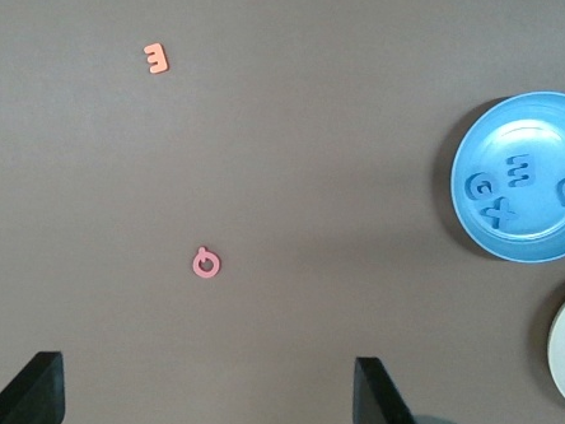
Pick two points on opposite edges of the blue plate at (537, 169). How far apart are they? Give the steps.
Actual size ~ 19.9 cm
Opposite edges: (537, 92), (537, 261)
Apparent size = 261 - 92 = 169 px
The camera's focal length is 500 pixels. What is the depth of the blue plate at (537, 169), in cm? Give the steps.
Distance from the camera = focal length * actual size / apparent size = 500 * 19.9 / 169 = 58.9 cm
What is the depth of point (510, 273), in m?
0.609
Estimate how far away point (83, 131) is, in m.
0.594
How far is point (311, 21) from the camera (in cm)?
57.1
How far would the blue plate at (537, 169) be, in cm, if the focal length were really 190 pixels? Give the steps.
Distance from the camera = focal length * actual size / apparent size = 190 * 19.9 / 169 = 22.4 cm
